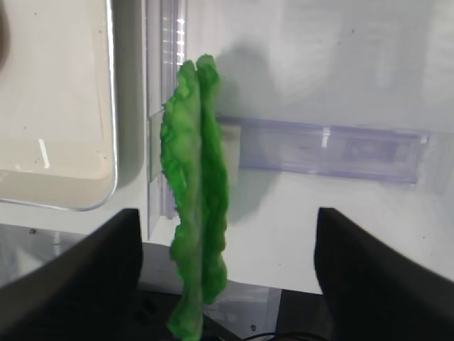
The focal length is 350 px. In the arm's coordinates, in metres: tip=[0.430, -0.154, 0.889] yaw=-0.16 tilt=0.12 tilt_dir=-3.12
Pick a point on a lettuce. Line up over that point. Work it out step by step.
Lettuce: at (197, 206)
Spot straight below the gripper: (232, 209)
Offset right in the picture ≈ -0.011 m
Offset up in the picture ≈ 0.010 m
Picture right, in the arm's axes = (cos(yaw), sin(yaw)) = (cos(-0.16), sin(-0.16)) = (0.987, -0.159)
Picture up, in the arm's axes = (-sin(yaw), cos(yaw)) = (0.159, 0.987)
Move = offset right × picture right + offset up × picture up = -0.011 × (0.987, -0.159) + 0.010 × (0.159, 0.987) = (-0.009, 0.012) m
Goal = tip + move = (0.430, -0.154) + (-0.009, 0.012) = (0.421, -0.142) m
Length of the move = √((-0.009)² + 0.012²) = 0.015 m
Already lined up (within 0.02 m)? 0.015 < 0.02, so yes
